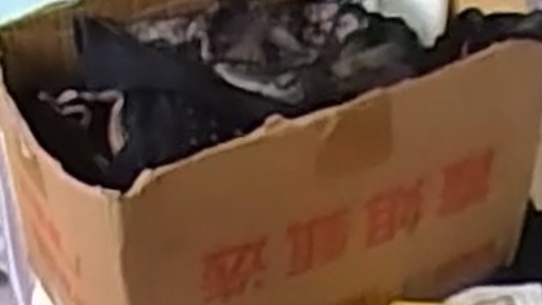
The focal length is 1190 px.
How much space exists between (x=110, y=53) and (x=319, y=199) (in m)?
0.15

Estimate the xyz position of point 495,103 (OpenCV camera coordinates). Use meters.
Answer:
(0.134, -0.029, 0.730)

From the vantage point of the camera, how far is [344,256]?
0.74 meters

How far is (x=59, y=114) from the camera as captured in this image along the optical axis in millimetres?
719

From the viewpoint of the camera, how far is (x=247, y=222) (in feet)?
2.25

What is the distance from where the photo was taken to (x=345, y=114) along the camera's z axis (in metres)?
0.67

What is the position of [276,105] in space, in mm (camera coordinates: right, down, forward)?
(3, -27, 691)

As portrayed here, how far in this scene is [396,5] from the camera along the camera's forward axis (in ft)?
2.60

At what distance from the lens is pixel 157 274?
2.251 feet

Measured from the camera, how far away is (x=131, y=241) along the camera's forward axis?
66.6 centimetres

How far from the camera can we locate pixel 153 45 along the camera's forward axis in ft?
2.39

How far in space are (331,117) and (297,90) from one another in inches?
1.40

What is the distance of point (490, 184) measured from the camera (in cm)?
76.3

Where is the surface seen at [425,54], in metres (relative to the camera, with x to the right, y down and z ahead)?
(0.096, -0.061, 0.752)

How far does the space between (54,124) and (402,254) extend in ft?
0.77

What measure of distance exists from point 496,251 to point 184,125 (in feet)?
0.85
